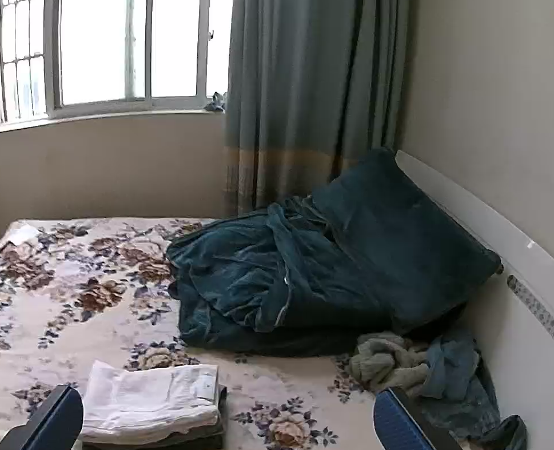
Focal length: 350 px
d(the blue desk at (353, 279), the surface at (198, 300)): No blue desk in view.
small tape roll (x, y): Small tape roll not found.
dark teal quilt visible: YES.
